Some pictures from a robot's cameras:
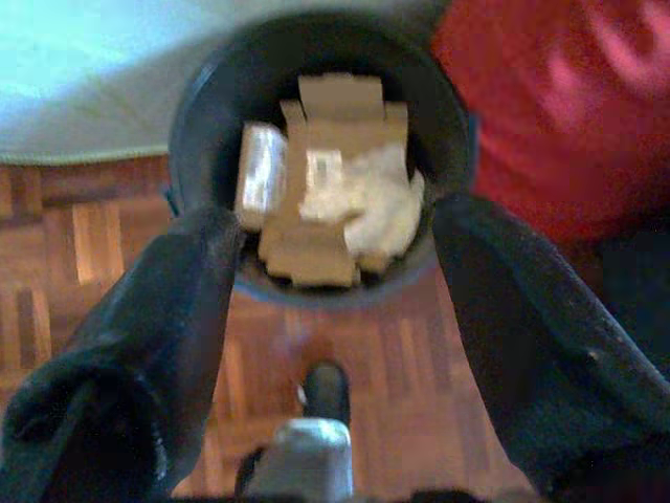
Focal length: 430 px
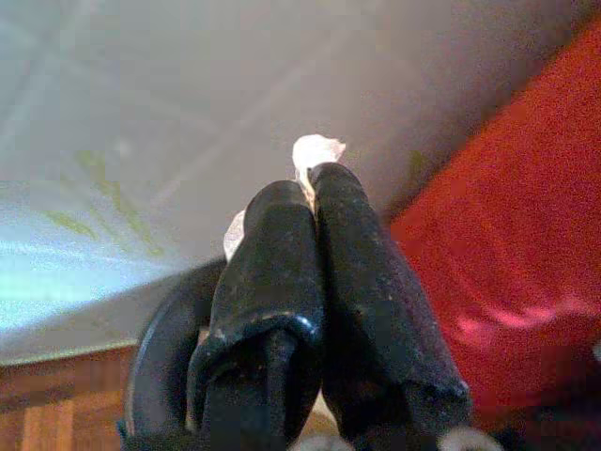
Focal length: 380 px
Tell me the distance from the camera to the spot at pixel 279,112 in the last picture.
About 22.4 centimeters.
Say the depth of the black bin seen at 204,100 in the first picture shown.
About 43.5 centimeters.
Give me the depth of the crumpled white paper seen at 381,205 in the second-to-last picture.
About 53.5 centimeters.
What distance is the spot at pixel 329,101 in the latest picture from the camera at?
About 22.4 centimeters.
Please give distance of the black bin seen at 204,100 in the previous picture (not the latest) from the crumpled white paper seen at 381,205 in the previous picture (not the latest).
About 23.9 centimeters.
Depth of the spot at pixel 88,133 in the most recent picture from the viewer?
About 20.9 centimeters.
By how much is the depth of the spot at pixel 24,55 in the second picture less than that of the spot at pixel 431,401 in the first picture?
49.7 centimeters.
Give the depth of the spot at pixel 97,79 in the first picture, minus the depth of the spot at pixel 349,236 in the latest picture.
38.9 centimeters.
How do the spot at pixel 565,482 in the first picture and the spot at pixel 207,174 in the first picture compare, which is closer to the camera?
The spot at pixel 565,482 in the first picture.
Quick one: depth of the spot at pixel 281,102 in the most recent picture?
About 21.7 centimeters.
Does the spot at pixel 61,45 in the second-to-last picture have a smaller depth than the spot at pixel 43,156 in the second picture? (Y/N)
N.
